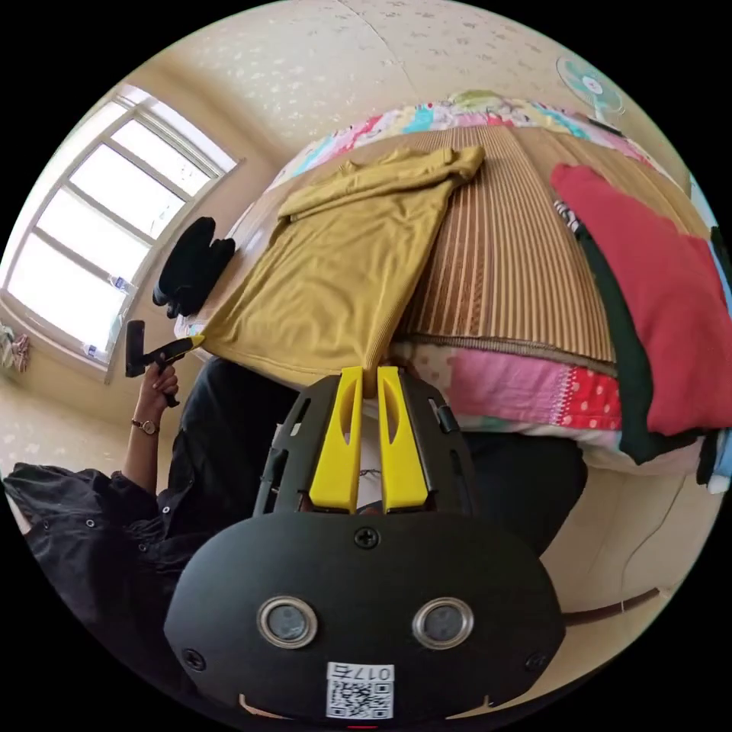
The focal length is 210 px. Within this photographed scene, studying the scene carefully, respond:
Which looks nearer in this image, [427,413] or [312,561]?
[312,561]

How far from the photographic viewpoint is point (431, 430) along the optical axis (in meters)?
0.081

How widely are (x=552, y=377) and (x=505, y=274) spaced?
114mm

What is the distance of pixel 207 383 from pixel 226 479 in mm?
217

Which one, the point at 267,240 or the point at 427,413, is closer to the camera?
the point at 427,413

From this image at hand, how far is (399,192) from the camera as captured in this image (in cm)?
28.8

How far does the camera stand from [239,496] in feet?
1.083

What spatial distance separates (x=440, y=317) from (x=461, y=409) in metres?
0.093

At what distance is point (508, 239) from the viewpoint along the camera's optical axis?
19.1cm

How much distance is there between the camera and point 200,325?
54.8 centimetres

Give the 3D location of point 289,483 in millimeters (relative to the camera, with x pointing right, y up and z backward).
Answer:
(-25, -36, -63)

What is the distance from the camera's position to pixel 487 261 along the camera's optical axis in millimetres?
196

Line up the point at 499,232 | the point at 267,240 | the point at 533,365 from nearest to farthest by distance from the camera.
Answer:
the point at 533,365 < the point at 499,232 < the point at 267,240

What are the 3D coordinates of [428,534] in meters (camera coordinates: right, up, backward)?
(0.016, -0.041, -0.044)

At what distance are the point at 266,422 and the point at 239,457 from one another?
9.5 cm

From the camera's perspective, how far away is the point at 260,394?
436 millimetres

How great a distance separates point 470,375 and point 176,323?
1184mm

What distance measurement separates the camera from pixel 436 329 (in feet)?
0.667

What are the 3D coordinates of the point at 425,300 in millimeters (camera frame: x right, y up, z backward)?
(65, 80, -220)

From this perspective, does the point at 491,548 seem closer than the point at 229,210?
Yes

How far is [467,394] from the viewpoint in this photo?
0.182 meters

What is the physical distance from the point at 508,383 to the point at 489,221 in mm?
215

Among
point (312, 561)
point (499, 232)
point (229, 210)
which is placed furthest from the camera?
point (229, 210)
